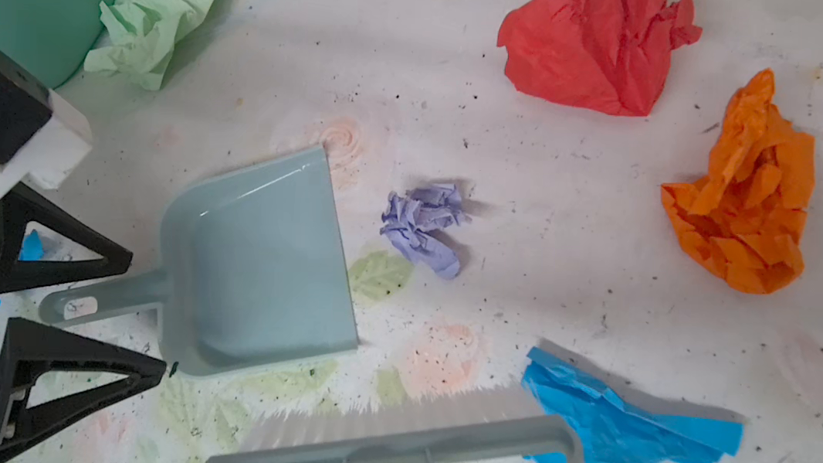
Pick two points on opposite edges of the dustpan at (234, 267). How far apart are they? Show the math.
Physical size ≈ 18.7 cm
Opposite edges: (40, 304), (342, 247)
Size in pixels = √((342 - 40)² + (304 - 247)²) = 307 px
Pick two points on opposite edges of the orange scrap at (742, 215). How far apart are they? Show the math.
Physical size ≈ 8.2 cm
Opposite edges: (704, 265), (807, 133)
Size in pixels = √((807 - 704)² + (265 - 133)²) = 167 px
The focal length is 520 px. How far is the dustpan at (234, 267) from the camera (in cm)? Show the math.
Depth = focal length · physical size / size in pixels = 520 · 18.7 / 307 = 31.7 cm
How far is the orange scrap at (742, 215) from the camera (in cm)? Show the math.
Depth = focal length · physical size / size in pixels = 520 · 8.2 / 167 = 25.5 cm
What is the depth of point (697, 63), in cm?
29.7
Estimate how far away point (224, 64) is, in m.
0.393
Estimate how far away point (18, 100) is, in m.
0.199
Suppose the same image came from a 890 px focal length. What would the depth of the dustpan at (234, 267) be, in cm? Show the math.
Depth = focal length · physical size / size in pixels = 890 · 18.7 / 307 = 54.2 cm
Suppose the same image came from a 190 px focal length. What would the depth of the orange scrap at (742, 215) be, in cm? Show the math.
Depth = focal length · physical size / size in pixels = 190 · 8.2 / 167 = 9.3 cm
